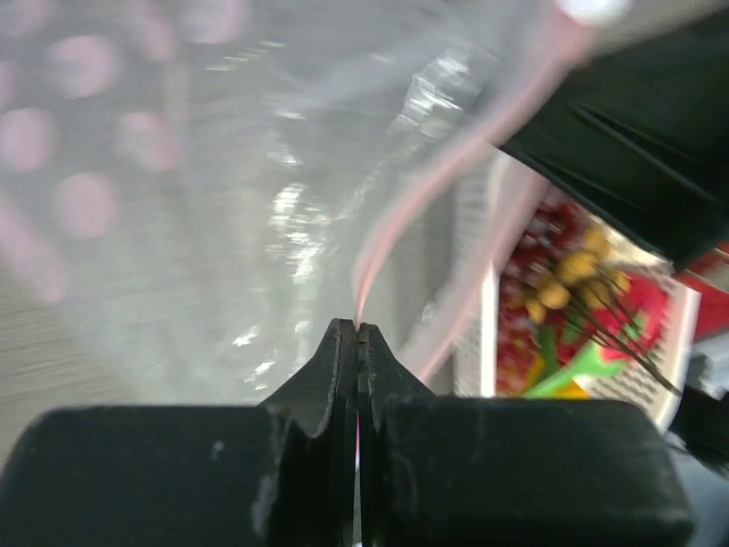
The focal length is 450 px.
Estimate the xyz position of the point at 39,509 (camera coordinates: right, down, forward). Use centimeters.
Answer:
(-2.2, 1.6, 3.0)

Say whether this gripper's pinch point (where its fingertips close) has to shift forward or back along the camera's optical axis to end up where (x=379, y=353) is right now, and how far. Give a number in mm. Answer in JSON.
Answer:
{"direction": "back", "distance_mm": 37}

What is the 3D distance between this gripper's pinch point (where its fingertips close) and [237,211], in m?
0.219

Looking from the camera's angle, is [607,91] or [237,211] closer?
[607,91]

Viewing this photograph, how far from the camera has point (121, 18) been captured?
280 mm

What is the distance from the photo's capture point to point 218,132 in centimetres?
31.7

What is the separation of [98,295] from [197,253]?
0.074 m

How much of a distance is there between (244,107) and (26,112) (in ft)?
0.435

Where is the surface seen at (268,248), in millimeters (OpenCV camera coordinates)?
(-77, -21, 352)

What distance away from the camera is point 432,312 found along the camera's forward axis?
0.424 metres

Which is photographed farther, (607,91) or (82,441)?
(607,91)

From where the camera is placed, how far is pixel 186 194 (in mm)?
320

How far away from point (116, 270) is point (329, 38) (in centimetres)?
22.9

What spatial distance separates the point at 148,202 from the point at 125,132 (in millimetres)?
47

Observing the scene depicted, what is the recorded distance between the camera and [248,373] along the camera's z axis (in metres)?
0.372

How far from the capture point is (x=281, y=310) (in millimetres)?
369

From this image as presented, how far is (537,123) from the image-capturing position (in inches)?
5.86

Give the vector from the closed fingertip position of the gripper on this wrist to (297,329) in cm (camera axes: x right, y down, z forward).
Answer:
(-5.4, 2.7, 22.9)

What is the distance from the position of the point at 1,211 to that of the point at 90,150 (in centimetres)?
6.6

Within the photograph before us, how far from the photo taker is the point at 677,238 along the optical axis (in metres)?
0.141

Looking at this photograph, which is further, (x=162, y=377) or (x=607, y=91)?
(x=162, y=377)

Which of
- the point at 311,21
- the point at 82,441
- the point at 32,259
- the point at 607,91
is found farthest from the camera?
the point at 311,21

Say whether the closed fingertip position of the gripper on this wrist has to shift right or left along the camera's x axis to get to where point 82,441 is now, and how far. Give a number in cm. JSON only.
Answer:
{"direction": "left", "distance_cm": 1.8}

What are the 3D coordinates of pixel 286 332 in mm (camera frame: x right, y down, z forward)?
(-66, 47, 376)

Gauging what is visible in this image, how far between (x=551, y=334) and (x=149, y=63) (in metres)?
0.385

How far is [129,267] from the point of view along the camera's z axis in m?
0.319

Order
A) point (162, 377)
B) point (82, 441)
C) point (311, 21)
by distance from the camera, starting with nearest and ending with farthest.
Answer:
point (82, 441), point (311, 21), point (162, 377)
